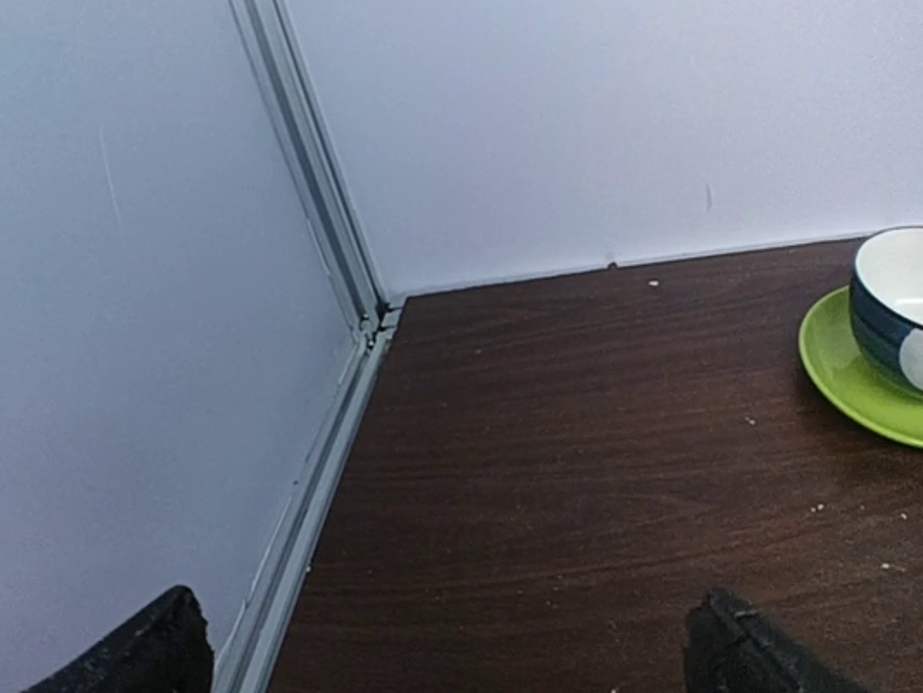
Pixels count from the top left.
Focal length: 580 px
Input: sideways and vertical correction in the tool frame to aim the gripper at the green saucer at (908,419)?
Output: right 9.5 inches / down 2.1 inches
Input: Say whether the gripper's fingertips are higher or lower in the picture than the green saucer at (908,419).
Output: lower
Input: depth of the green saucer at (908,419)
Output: 9.2 inches
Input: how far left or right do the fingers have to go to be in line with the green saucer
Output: right 9.5 inches
